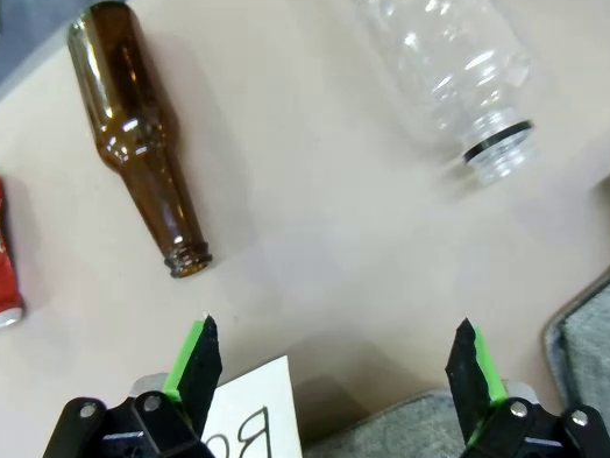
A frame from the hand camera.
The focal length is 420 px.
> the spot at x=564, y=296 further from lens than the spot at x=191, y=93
no
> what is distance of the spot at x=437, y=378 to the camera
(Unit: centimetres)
23.1 cm
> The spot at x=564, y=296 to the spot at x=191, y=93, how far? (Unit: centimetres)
27.4 cm
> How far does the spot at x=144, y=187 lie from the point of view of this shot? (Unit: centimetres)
22.9 cm
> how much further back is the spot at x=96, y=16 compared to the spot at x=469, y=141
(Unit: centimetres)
3.7 cm
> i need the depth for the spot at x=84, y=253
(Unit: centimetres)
27.3 cm
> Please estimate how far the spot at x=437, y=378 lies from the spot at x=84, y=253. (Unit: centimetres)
24.9 cm
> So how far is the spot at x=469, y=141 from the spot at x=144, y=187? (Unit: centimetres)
17.7 cm
